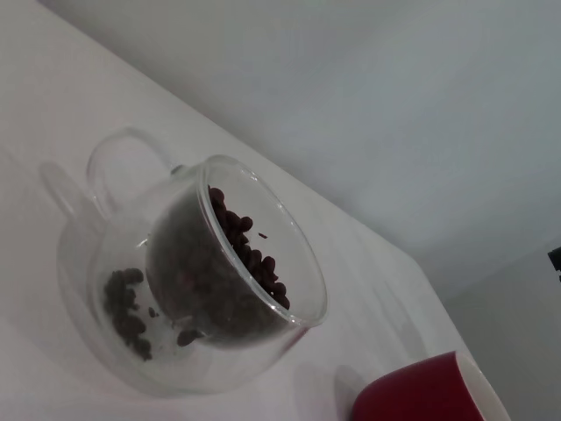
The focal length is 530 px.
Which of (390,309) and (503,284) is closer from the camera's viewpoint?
(390,309)

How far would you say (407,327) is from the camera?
2.050 feet

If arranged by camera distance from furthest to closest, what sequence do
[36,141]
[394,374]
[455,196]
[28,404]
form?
[455,196] → [394,374] → [36,141] → [28,404]

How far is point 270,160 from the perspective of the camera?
1.967 feet

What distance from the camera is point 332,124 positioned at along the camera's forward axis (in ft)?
1.94

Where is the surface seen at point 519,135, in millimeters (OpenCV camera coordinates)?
(345, -109, 760)

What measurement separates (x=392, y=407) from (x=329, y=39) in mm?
321

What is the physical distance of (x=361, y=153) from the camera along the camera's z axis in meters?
0.66

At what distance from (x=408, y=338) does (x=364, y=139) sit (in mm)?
235

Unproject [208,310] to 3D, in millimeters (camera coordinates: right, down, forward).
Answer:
(-26, 39, 212)

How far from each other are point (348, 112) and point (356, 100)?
17 mm

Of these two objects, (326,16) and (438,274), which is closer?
(326,16)

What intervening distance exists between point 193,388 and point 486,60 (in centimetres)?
51.0

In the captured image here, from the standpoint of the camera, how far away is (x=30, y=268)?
0.22 meters

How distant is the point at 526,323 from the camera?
43.15 inches

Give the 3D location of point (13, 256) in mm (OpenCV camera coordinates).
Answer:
(-103, 17, 214)

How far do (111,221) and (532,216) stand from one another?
0.94 meters

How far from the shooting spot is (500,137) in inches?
29.32

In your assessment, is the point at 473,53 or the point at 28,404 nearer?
the point at 28,404

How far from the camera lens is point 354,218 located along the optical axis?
2.553 ft

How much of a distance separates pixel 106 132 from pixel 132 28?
0.12 meters

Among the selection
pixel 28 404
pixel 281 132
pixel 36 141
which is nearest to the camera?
pixel 28 404

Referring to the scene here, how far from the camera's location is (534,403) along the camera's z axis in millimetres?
1030
